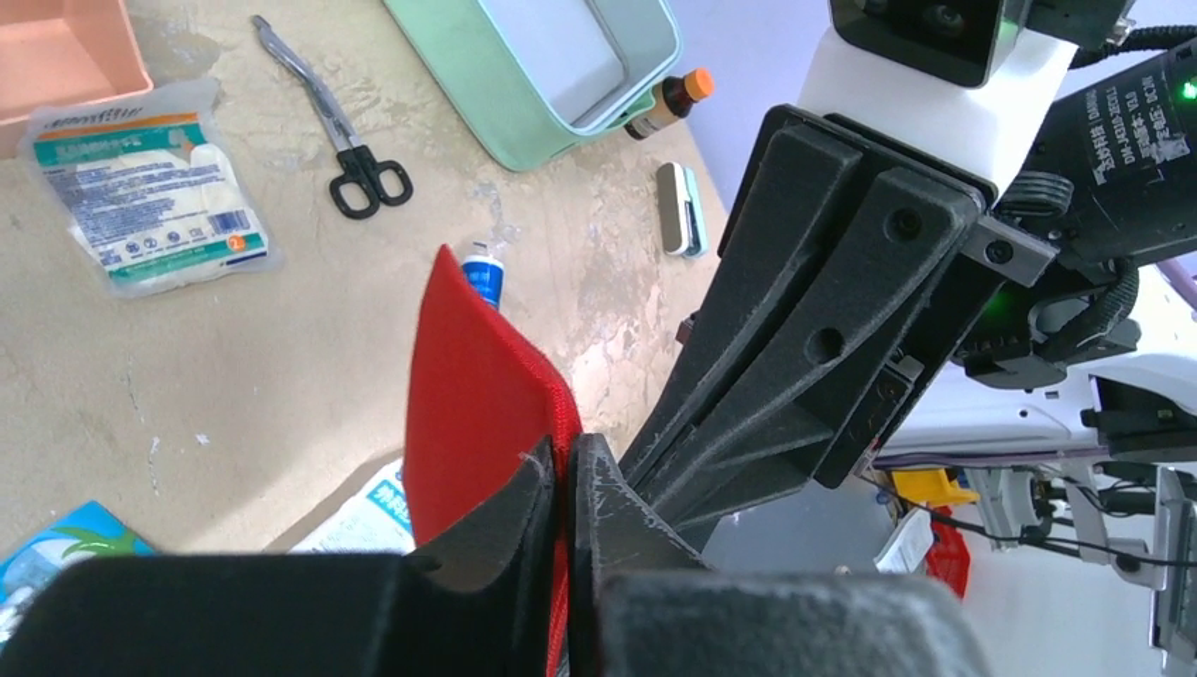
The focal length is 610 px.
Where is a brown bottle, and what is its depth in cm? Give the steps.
Pixel: (679, 92)
Opposite edges: (627, 131), (708, 73)
Size in the image = √((708 - 627)² + (131 - 73)²) = 100 px
True size ≈ 10.4 cm
Depth = focal length × true size / size in the image = 610 × 10.4 / 100 = 63.4 cm
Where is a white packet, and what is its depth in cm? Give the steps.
Pixel: (126, 155)
Opposite edges: (127, 97), (168, 288)
Size in the image = √((168 - 127)² + (288 - 97)²) = 195 px
True size ≈ 9.9 cm
Depth = focal length × true size / size in the image = 610 × 9.9 / 195 = 31.0 cm
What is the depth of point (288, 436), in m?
0.369
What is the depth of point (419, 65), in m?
0.484
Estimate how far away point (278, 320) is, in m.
0.375
